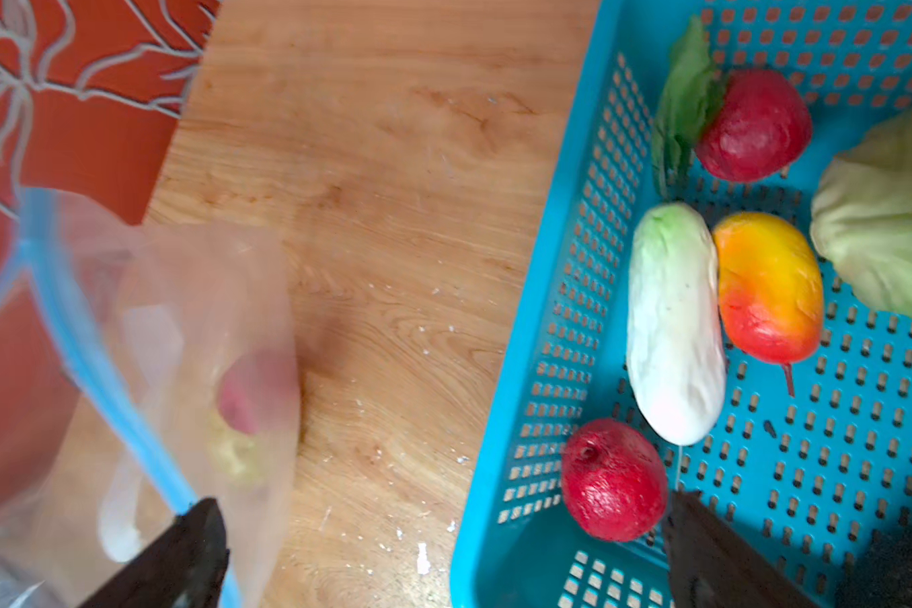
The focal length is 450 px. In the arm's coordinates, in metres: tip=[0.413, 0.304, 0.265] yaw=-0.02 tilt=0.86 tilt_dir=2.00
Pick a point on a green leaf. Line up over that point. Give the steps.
Green leaf: pixel (682, 101)
Going straight down, the gripper lands at: (593, 442)
Gap right in the image ~ 0.071 m
Gap up in the image ~ 0.175 m
Image right, in the arm's axes = (cos(yaw), sin(yaw)) = (cos(-0.02), sin(-0.02)) = (1.000, -0.020)
Image up, in the arm's axes = (-sin(yaw), cos(yaw)) = (0.020, 1.000)
Move = gap right * image right + gap up * image up = 0.071 * (1.000, -0.020) + 0.175 * (0.020, 1.000) = (0.074, 0.174) m
Target = tip + move = (0.413, 0.304) + (0.074, 0.174) = (0.487, 0.478) m
Length of the move = sqrt(0.074**2 + 0.174**2) = 0.189 m
Lined up before the move (within 0.02 m)? 0.189 >= 0.02, so no
